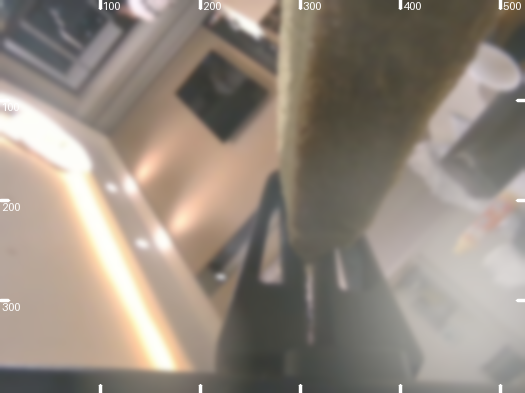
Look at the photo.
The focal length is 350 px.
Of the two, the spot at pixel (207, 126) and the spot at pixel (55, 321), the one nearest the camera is the spot at pixel (55, 321).
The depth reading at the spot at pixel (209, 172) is 3.7 meters.
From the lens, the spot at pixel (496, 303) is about 1.9 meters away.
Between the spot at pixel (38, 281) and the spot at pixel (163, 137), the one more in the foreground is the spot at pixel (38, 281).
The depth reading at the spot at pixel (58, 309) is 2.4 meters.
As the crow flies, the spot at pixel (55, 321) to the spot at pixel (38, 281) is 0.3 meters.
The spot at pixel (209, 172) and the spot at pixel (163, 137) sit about 0.9 meters from each other.
